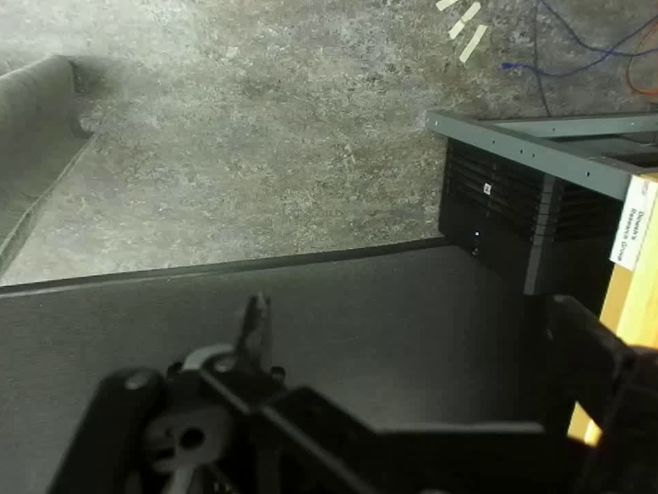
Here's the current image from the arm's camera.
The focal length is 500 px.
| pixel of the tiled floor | Not in frame |
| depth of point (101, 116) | 1.27 meters |
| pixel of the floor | (243, 171) |
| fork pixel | Not in this picture |
